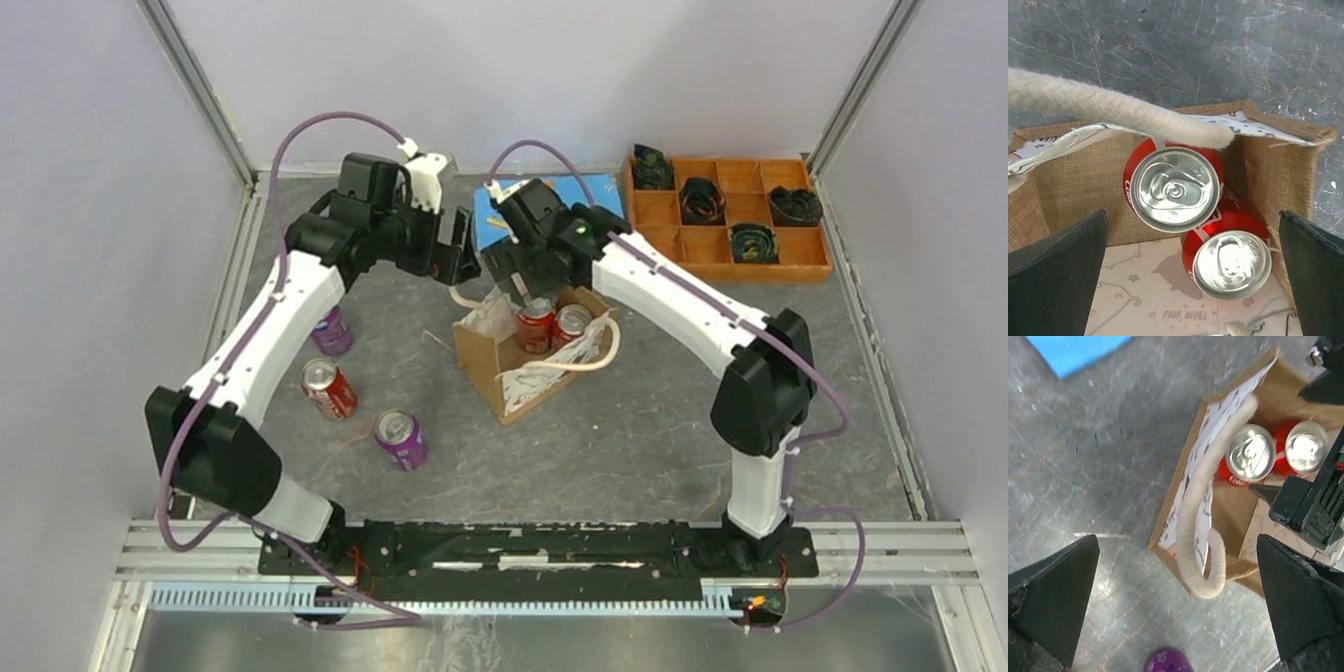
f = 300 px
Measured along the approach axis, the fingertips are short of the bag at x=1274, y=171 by 41 millimetres.
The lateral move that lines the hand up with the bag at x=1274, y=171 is 49 millimetres to the right.
